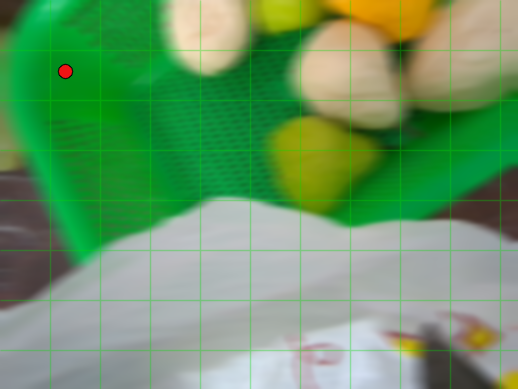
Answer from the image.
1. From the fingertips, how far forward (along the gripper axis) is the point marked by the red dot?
18.7 centimetres
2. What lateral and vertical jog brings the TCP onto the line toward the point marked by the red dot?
left 18.0 centimetres and up 5.8 centimetres
